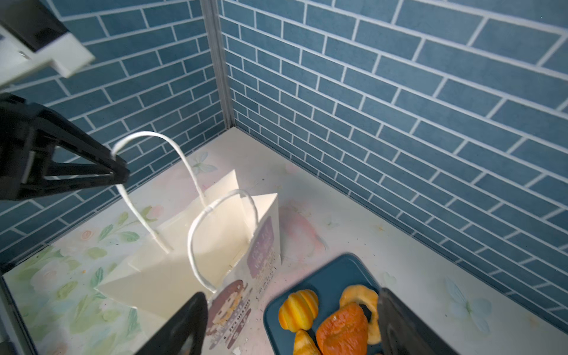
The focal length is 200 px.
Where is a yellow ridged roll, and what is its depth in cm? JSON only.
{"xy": [298, 309], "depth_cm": 41.6}
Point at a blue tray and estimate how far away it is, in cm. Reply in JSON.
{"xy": [344, 272], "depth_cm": 51.3}
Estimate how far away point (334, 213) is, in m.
0.615
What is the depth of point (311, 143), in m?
0.645
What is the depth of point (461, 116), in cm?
37.5
